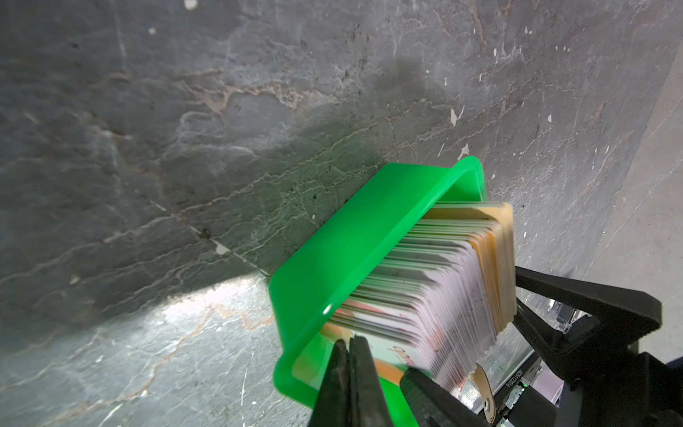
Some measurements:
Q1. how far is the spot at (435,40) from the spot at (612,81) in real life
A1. 279 mm

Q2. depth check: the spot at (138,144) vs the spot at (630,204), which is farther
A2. the spot at (630,204)

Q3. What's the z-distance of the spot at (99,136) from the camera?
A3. 69 mm

